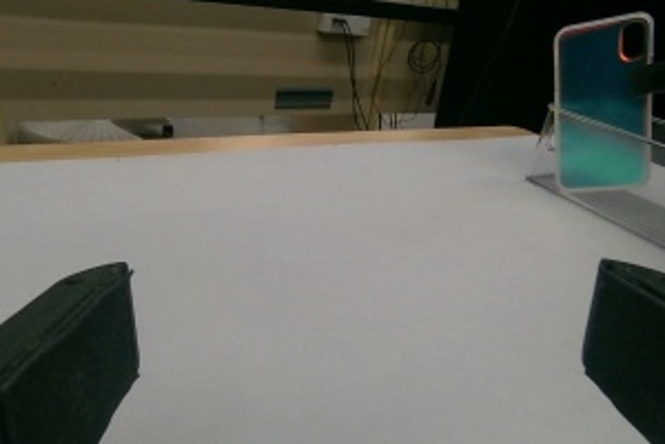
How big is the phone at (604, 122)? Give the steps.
Real size ≈ 14.6 cm
Opposite edges: (604, 18), (604, 187)
Size in pixels = 187 - 18 = 169 px
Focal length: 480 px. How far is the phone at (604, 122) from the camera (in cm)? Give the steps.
Depth = focal length · real size / size in pixels = 480 · 14.6 / 169 = 41.5 cm
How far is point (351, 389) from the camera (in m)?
0.21
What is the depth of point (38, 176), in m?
0.35
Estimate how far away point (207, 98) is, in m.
1.46
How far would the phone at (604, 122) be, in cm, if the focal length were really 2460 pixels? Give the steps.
Depth = focal length · real size / size in pixels = 2460 · 14.6 / 169 = 212.5 cm
